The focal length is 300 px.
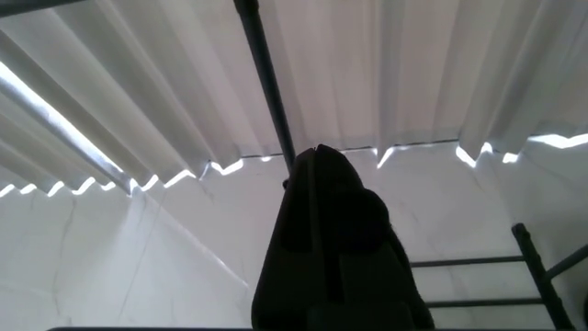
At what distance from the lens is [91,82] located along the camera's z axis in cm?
115.3

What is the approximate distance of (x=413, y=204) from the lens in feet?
4.19

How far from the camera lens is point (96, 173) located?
160.6 cm

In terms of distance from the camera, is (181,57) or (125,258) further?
(125,258)

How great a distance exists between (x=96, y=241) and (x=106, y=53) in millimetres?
945

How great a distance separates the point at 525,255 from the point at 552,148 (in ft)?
1.83

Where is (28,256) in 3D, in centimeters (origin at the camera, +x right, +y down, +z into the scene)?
(-135.7, 45.8, 151.6)

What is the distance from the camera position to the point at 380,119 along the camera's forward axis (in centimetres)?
123.0

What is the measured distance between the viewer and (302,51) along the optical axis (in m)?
1.06

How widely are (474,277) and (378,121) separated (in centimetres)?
67.9

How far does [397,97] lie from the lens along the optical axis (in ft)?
4.00

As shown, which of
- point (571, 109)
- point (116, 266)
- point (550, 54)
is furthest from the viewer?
point (116, 266)

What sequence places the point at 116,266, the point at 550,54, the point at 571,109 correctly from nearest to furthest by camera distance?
the point at 550,54 → the point at 571,109 → the point at 116,266

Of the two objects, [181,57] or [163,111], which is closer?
[181,57]

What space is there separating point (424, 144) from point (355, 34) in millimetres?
703

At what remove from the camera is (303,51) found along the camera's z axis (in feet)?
3.50

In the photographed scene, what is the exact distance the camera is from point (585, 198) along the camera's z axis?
1150 millimetres

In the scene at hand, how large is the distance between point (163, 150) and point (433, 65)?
50.20 inches

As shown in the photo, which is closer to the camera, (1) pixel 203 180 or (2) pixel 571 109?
(2) pixel 571 109

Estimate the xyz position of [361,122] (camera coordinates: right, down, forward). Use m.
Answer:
(0.315, -0.200, 1.350)

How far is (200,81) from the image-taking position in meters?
1.21

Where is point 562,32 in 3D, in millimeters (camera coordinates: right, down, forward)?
(840, -418, 917)

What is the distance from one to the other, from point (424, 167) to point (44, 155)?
6.223ft
